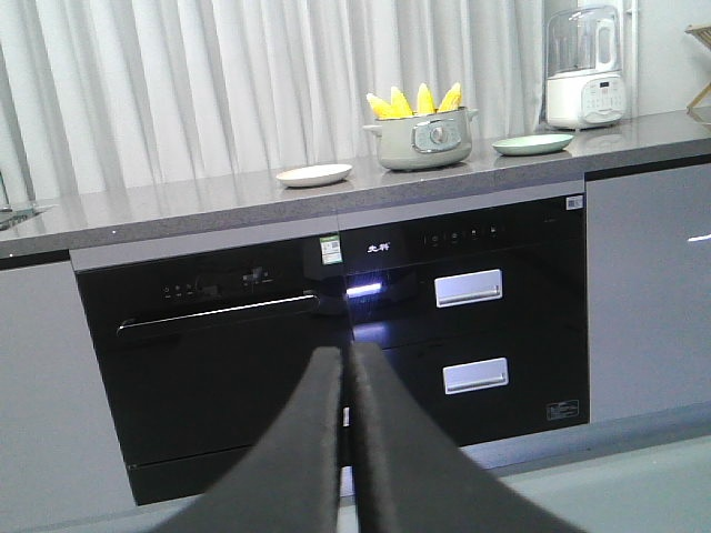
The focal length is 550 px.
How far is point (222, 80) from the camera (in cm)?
176.9
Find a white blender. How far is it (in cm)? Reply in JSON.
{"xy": [586, 67], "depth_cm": 175.5}
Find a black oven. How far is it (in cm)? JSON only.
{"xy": [212, 368], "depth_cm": 131.0}
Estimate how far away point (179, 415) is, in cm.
133.2
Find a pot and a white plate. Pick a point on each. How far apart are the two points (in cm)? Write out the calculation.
Pot: at (428, 138), depth ≈ 132.1 cm
White plate: at (313, 173), depth ≈ 147.2 cm
Offset in the image plane ≈ 28.9 cm
Depth offset = 147.2 - 132.1 = 15.1 cm
Straight-line distance = sqrt(offset in the image plane^2 + depth offset^2) = sqrt(28.9^2 + 15.1^2) = 32.6 cm
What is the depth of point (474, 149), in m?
1.669
